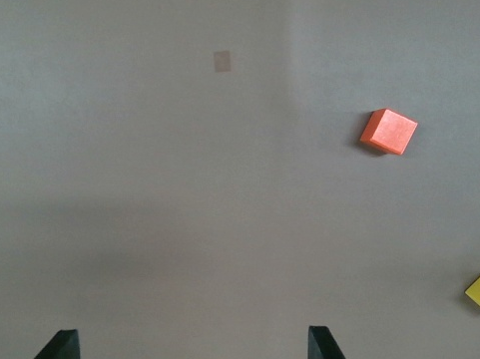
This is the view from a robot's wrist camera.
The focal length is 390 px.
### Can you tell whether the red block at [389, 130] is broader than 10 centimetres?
No

